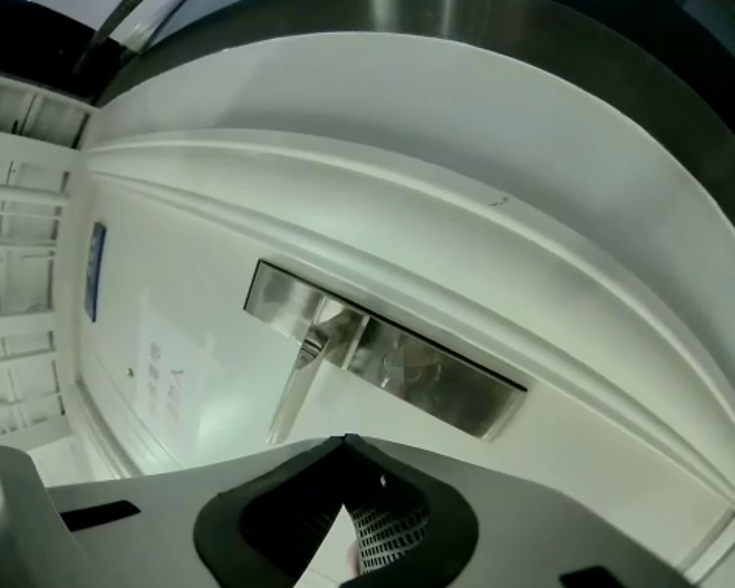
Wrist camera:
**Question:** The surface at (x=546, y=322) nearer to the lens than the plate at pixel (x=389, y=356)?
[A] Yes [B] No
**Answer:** A

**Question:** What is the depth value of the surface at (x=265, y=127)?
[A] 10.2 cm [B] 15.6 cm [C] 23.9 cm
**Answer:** C

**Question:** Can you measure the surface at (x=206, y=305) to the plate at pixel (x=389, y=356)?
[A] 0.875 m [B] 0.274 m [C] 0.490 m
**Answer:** B

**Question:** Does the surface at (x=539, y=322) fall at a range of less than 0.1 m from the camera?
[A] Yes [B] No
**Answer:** B

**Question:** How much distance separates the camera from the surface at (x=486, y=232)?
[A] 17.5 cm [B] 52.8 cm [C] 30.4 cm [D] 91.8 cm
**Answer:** A

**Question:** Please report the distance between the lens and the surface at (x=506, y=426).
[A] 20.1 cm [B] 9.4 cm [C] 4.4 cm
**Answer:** A

